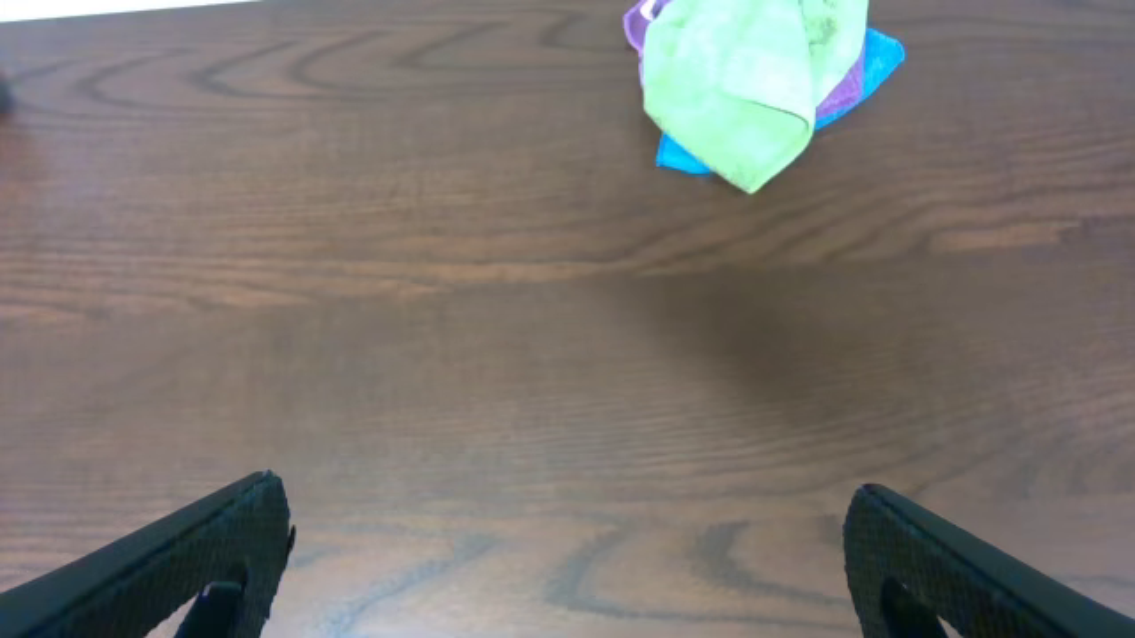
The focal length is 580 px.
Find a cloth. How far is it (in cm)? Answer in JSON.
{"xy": [742, 55], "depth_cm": 44.0}
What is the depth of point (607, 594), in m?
0.350
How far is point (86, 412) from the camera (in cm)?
41.1
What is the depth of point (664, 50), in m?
0.468
